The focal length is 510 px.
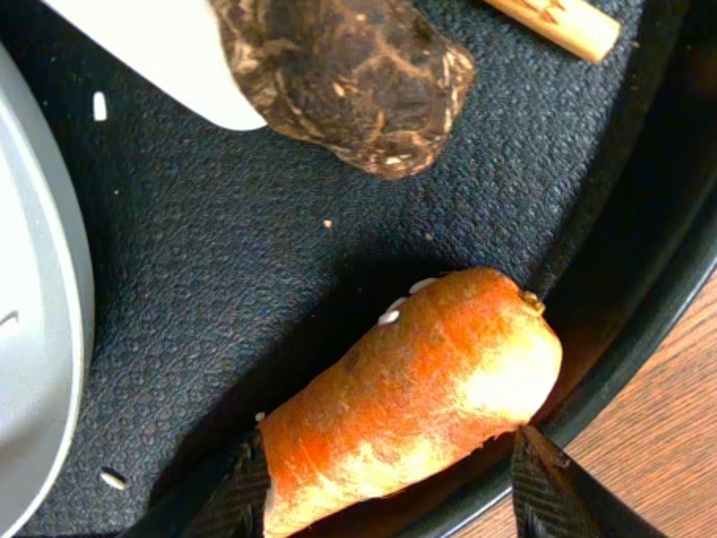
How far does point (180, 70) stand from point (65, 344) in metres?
0.07

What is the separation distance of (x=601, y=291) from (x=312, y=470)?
2.70 inches

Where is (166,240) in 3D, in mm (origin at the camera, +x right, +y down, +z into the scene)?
(-41, -6, 113)

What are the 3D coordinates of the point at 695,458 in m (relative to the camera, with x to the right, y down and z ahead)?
(0.089, 0.050, 0.127)

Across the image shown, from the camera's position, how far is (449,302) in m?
0.09

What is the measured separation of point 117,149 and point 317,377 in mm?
62

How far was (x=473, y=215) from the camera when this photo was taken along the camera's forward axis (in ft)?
0.35

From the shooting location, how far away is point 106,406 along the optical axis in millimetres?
131

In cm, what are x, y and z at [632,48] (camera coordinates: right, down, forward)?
(5.1, -4.1, 9.1)

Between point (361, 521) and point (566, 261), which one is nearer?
point (566, 261)

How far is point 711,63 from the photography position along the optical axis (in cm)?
8.6

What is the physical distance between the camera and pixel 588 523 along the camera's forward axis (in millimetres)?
59

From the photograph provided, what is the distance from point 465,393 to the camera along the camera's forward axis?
8.7 cm

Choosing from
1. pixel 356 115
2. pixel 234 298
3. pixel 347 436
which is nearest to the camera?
pixel 356 115

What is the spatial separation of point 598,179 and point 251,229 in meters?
0.07

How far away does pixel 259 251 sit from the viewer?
4.42 inches

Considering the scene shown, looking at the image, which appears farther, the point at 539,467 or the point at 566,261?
the point at 566,261

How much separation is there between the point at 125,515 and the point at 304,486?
73 mm

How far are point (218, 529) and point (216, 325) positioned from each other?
0.183 ft

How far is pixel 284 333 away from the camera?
0.12m

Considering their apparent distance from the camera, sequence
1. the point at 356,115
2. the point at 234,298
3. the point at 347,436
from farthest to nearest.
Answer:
the point at 234,298 → the point at 347,436 → the point at 356,115

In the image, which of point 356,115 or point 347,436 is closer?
point 356,115

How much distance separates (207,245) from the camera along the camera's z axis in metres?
0.11
